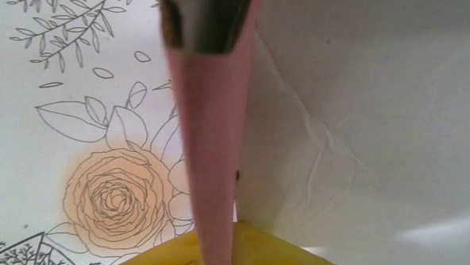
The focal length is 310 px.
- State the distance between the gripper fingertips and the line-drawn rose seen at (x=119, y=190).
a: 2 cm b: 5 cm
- b
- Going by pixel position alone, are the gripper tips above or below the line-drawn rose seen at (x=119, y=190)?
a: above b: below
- b
